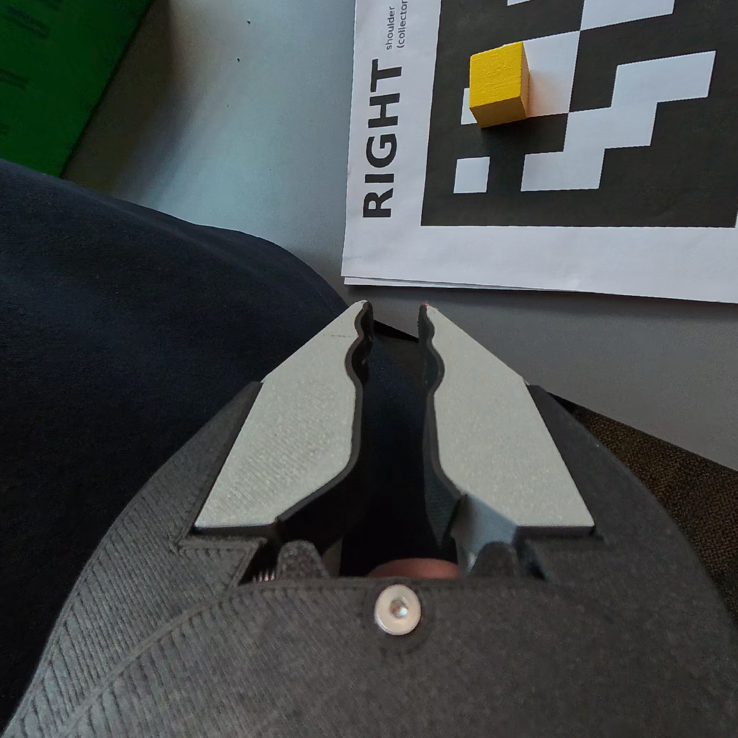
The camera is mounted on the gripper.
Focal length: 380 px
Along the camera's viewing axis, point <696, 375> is 6.7 inches out.
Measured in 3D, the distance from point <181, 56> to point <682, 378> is 16.4 inches.
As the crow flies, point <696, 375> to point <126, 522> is 8.7 inches.
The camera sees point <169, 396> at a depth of 5.5 inches.
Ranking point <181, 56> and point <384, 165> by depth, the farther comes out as point <181, 56>.
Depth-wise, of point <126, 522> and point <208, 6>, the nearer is point <126, 522>.
